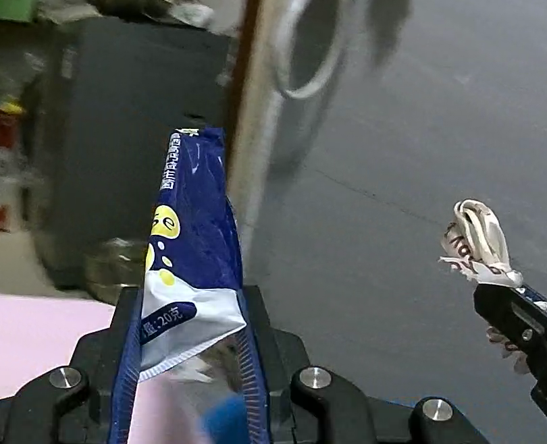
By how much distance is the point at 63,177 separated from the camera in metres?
1.04

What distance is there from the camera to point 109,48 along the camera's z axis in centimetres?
99.6

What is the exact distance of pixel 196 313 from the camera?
109 mm

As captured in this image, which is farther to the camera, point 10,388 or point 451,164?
point 451,164

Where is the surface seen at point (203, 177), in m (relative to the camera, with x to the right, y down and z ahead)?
(-0.026, -0.017, 0.156)

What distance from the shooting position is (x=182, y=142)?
16.9 centimetres

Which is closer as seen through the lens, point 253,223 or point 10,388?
point 10,388

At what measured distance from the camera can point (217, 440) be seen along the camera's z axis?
0.38 m

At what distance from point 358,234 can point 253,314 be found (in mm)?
775

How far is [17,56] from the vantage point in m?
1.47

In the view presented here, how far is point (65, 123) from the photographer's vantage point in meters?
1.02

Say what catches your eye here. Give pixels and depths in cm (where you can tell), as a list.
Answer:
- open doorway (117,9)
- grey wall (522,42): 55.5 cm

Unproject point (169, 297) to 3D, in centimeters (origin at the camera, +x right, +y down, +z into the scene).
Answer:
(-2.9, 2.1, 11.3)

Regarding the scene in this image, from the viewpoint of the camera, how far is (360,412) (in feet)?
0.24

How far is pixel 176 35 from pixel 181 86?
159 millimetres

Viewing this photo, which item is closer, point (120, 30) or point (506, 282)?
point (506, 282)

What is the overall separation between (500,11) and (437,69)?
174 millimetres

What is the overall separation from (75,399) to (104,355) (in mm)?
16
